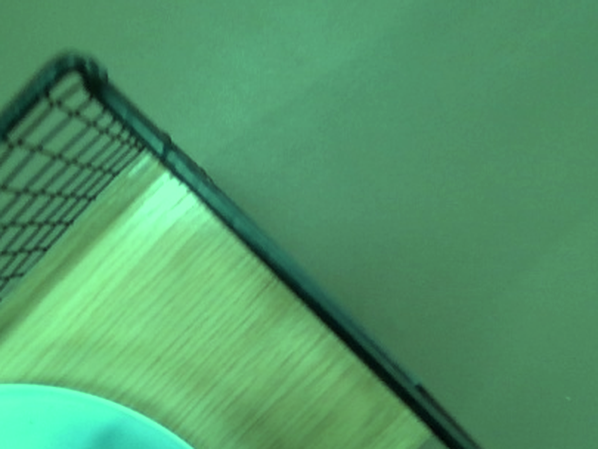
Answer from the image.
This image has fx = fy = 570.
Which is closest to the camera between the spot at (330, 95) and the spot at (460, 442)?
spot at (460, 442)
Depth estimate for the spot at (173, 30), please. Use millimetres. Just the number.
364
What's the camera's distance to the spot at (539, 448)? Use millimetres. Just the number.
388
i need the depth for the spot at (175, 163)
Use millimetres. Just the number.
121
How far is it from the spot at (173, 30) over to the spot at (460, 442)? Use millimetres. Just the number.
314
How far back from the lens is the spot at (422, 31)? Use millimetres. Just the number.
376
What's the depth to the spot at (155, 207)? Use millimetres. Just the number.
208
